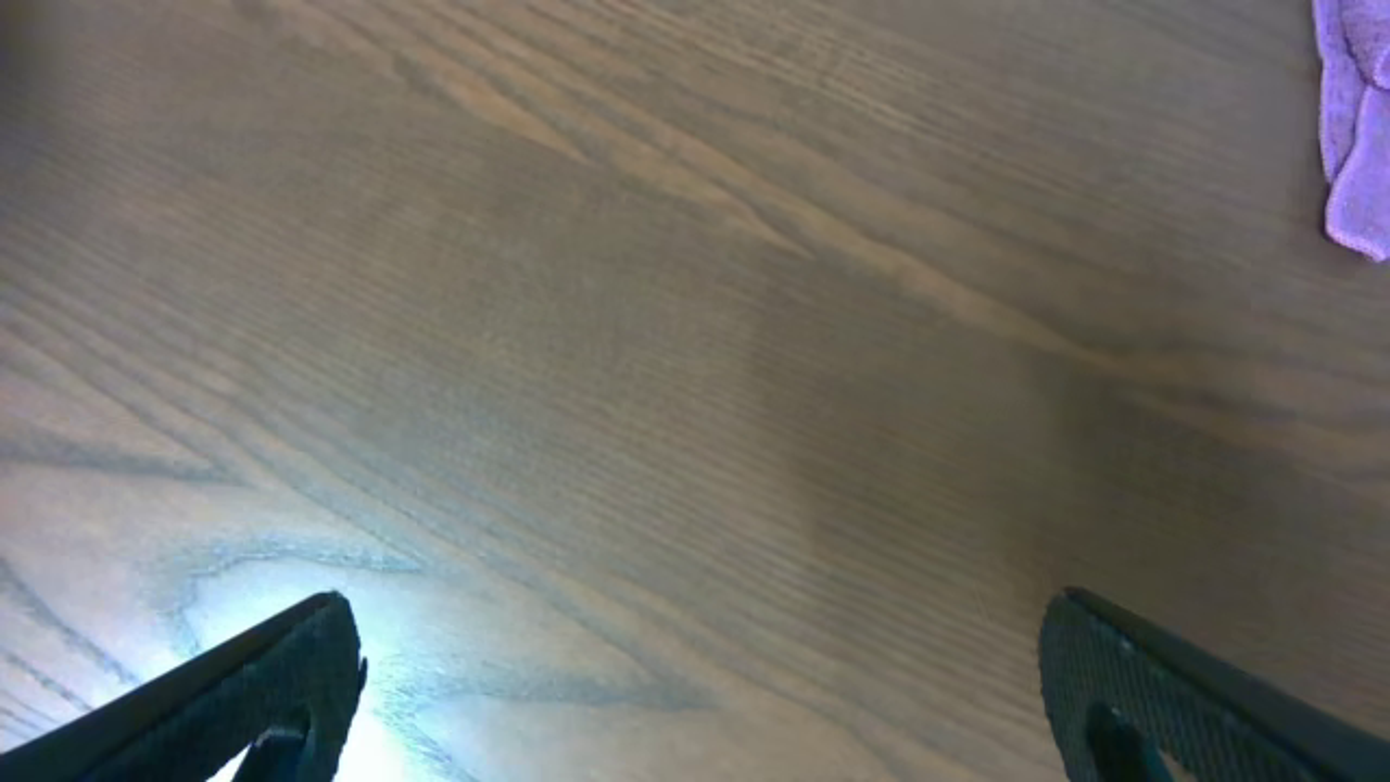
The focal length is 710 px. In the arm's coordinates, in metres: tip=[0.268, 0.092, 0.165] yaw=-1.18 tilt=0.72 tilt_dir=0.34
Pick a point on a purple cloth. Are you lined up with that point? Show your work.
Purple cloth: at (1358, 235)
Spot straight below the gripper: (665, 617)
Error right in the picture ≈ 0.302 m
Error up in the picture ≈ 0.163 m
Picture right, in the arm's axes = (cos(yaw), sin(yaw)) = (cos(-1.18), sin(-1.18)) = (0.381, -0.925)
Picture up, in the arm's axes = (-sin(yaw), cos(yaw)) = (0.925, 0.381)
Move = error right × picture right + error up × picture up = 0.302 × (0.381, -0.925) + 0.163 × (0.925, 0.381) = (0.266, -0.217) m
New position = tip + move = (0.268, 0.092) + (0.266, -0.217) = (0.534, -0.125) m
Length of the move = √(0.266² + (-0.217)²) = 0.343 m
Lined up (within 0.02 m)? 0.343 ≥ 0.02, so no
